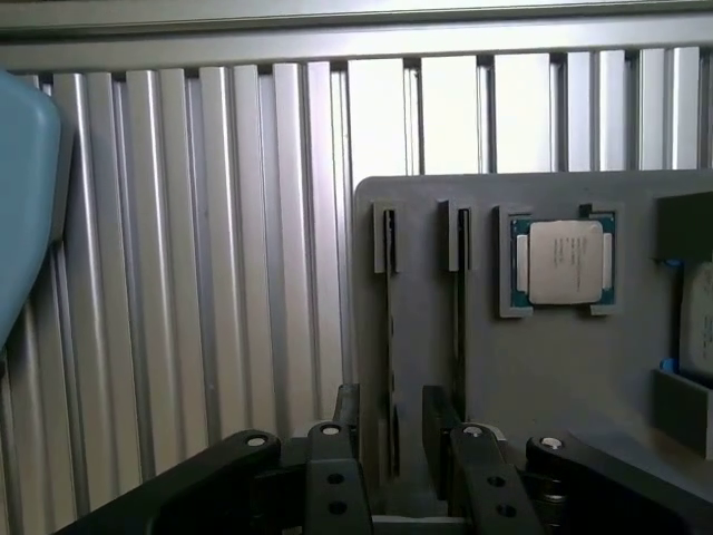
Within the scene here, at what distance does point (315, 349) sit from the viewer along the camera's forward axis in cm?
25.0

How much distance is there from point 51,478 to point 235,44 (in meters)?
0.27

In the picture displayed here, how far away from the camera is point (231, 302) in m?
0.25

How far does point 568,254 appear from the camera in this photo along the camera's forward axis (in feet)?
0.72

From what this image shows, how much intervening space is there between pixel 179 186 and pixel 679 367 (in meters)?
0.29

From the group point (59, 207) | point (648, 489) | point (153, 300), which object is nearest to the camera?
point (648, 489)

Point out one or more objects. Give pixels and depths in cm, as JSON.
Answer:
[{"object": "grey parts holder", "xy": [501, 368], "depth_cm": 23.9}, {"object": "slatted table", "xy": [202, 279], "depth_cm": 24.9}, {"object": "processor", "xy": [557, 262], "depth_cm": 22.1}, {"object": "ram", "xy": [389, 323], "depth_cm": 23.6}]

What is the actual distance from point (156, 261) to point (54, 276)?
0.199 feet

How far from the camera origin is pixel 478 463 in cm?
9.1

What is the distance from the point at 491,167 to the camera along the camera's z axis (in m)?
0.24

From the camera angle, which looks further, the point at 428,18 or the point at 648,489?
the point at 428,18

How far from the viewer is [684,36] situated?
237 mm

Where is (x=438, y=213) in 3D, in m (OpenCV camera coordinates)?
(0.044, -0.032, 0.235)

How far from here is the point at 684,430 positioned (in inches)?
8.49

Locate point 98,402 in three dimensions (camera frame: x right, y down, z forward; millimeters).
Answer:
(-149, 76, 252)

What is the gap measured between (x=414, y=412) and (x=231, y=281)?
0.13 metres

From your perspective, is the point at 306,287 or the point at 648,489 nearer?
the point at 648,489

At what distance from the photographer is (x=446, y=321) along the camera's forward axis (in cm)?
23.8
